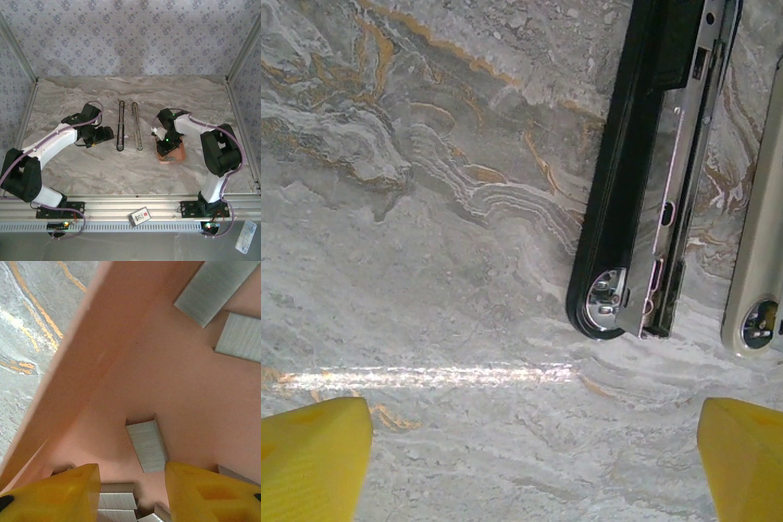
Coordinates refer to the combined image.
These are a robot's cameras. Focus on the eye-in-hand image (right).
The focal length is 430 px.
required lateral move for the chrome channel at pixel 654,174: right
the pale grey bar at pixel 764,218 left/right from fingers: 11 centimetres to the right
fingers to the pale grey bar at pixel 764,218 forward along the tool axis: 13 centimetres
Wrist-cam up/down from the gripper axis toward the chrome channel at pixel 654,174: up
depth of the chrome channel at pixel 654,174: 16 centimetres
